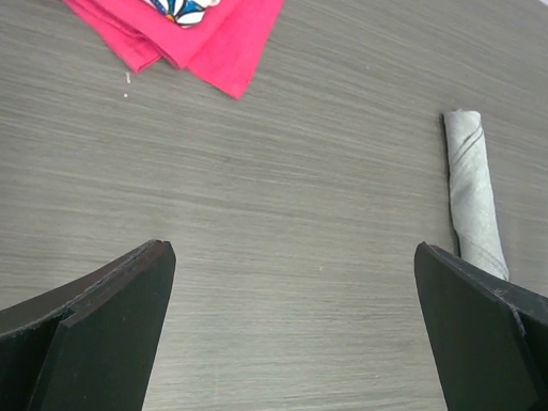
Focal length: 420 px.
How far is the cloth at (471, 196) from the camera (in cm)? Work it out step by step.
True size ≈ 5.4 cm
Edge pixels: (449, 200), (491, 193)
Size in the image = √((491 − 449)² + (200 − 193)²) = 43 px
Depth = focal length × true size / size in the image = 420 × 5.4 / 43 = 52.7 cm
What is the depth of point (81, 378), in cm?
8.6
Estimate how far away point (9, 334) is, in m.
0.07
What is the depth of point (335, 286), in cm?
47.0
